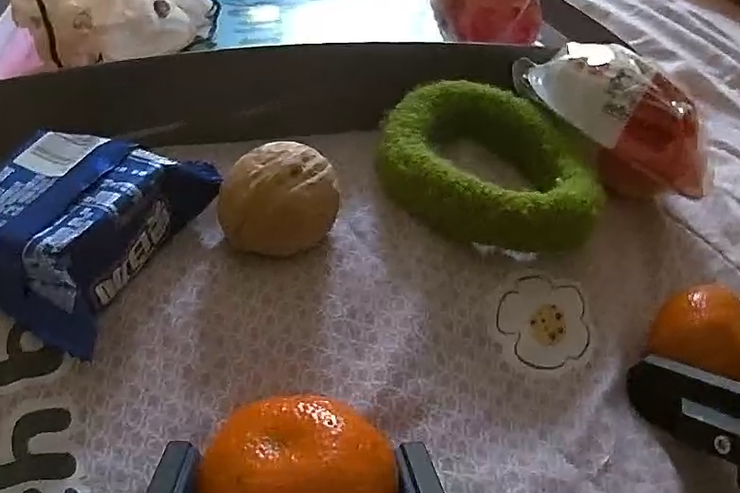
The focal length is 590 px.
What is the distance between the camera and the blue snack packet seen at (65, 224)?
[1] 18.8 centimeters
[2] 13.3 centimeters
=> 2
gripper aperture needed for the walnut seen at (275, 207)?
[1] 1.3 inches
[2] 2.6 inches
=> 1
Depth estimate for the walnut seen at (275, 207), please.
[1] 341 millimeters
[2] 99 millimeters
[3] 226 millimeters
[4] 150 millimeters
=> 4
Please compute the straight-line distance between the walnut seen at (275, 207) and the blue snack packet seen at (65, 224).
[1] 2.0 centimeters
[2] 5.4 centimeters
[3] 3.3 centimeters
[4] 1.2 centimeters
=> 2
